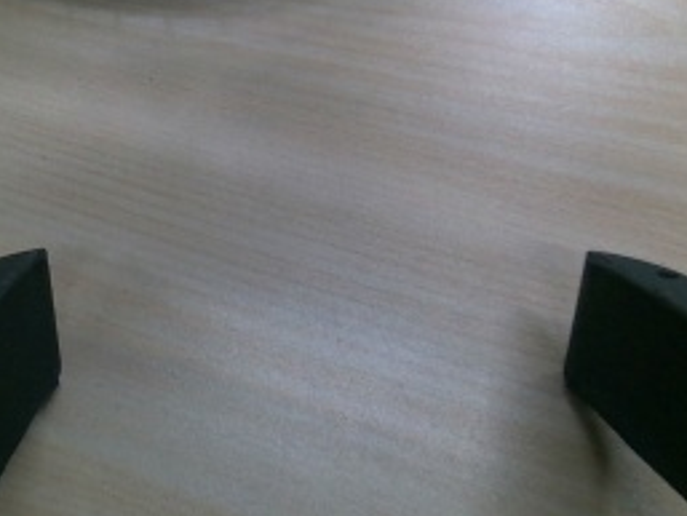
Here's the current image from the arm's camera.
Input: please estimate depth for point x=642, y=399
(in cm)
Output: From where the picture was taken, point x=642, y=399 is about 8 centimetres away.
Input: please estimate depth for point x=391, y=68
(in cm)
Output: From where the picture was taken, point x=391, y=68 is about 13 centimetres away.
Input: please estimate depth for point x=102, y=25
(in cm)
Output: From where the picture was taken, point x=102, y=25 is about 13 centimetres away.
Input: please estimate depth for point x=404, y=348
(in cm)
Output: From where the picture was taken, point x=404, y=348 is about 10 centimetres away.
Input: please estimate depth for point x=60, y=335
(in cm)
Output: From where the picture was taken, point x=60, y=335 is about 10 centimetres away.
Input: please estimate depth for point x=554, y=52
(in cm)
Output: From where the picture was taken, point x=554, y=52 is about 14 centimetres away.
